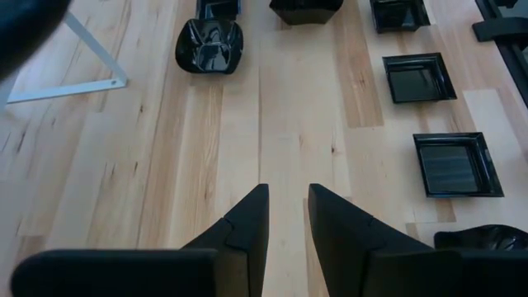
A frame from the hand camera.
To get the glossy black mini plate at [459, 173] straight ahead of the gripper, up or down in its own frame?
Down.
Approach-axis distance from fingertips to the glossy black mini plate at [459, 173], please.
~12.8 cm.
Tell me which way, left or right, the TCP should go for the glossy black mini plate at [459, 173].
Right.
